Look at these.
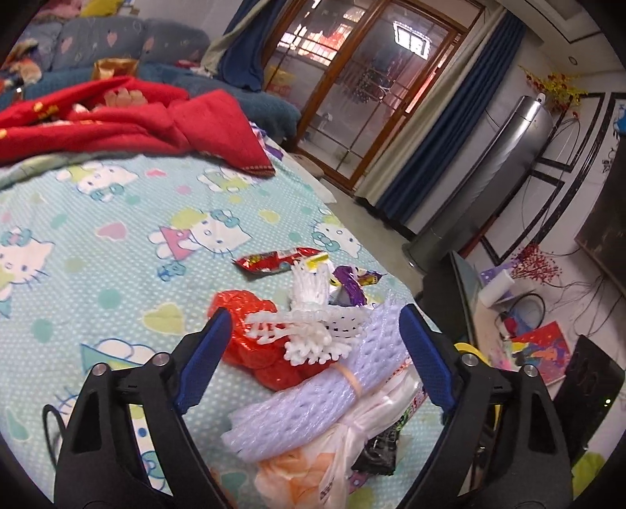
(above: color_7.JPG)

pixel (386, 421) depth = 13.7 centimetres.
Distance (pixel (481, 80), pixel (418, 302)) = 183.6 centimetres.
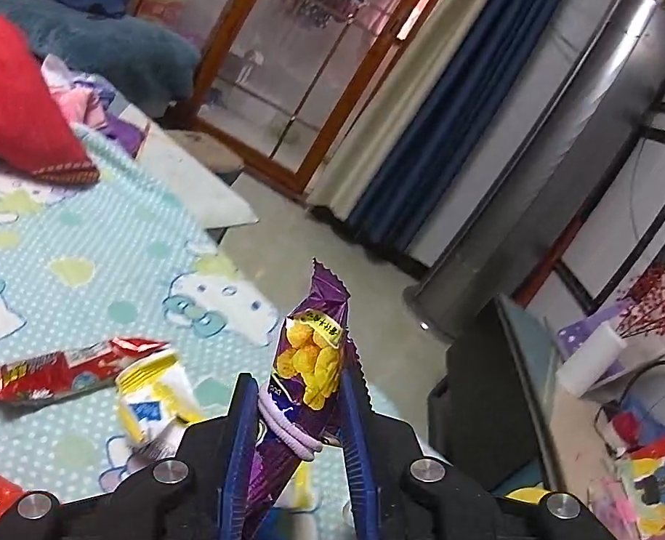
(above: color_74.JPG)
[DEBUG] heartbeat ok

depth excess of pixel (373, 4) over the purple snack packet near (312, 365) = 192.0 centimetres.
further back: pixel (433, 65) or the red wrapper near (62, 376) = Pixel (433, 65).
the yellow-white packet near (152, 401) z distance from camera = 19.5 centimetres.
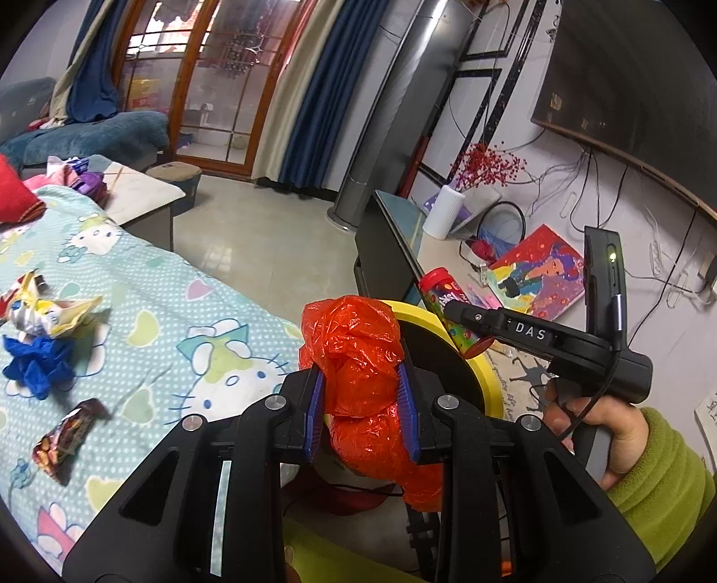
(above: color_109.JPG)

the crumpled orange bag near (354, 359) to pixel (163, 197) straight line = 80.9 centimetres.
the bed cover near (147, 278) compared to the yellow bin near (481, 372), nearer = The bed cover.
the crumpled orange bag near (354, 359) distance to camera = 10.2 centimetres.
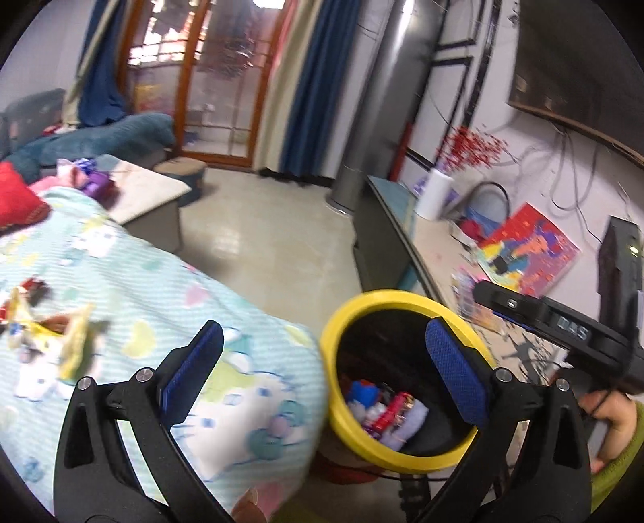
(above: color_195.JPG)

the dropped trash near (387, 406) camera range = 41.8 centimetres.
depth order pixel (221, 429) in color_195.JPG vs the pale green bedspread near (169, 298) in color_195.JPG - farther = The pale green bedspread near (169, 298) in color_195.JPG.
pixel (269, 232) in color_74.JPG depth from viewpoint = 183.9 centimetres.
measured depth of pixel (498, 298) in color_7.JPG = 90.1 centimetres.
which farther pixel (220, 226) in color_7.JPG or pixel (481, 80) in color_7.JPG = Pixel (481, 80) in color_7.JPG.
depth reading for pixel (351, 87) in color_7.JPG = 198.2 centimetres.
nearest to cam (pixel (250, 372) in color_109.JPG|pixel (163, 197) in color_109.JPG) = Pixel (250, 372) in color_109.JPG.
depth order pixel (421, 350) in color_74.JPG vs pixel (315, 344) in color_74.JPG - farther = Pixel (421, 350) in color_74.JPG.
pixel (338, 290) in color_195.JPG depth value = 112.6 centimetres.
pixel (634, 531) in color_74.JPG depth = 63.1 centimetres.
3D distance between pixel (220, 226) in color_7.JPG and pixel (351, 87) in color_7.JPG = 237.2 centimetres.
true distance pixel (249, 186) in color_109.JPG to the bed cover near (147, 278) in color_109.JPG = 192.1 centimetres.
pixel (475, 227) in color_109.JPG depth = 106.9 centimetres.
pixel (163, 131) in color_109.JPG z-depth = 147.4 centimetres.
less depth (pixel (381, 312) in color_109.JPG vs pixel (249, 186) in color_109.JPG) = Pixel (381, 312) in color_109.JPG.
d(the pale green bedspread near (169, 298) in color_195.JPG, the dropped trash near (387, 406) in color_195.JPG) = 43.7 centimetres.
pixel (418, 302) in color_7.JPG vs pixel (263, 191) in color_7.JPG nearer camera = Pixel (263, 191) in color_7.JPG.
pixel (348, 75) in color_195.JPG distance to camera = 154.6 centimetres.
